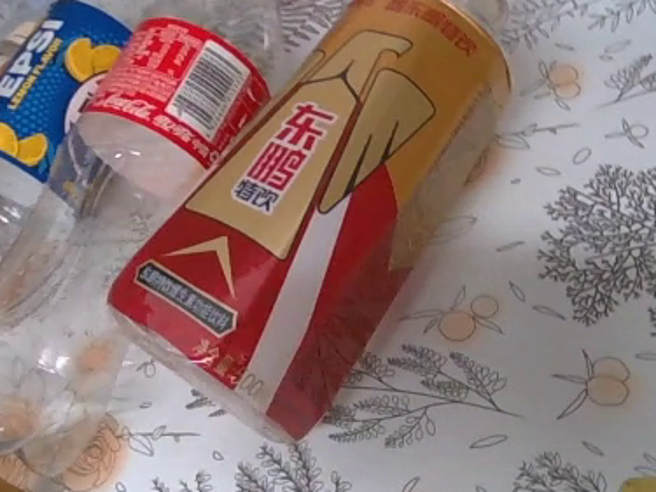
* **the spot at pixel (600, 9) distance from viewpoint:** 27.5 centimeters
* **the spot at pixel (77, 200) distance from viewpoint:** 27.0 centimeters
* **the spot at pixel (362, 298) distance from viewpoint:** 20.3 centimeters
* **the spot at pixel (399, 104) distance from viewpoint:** 20.2 centimeters
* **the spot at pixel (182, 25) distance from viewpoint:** 24.7 centimeters
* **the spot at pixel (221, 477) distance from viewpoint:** 22.4 centimeters
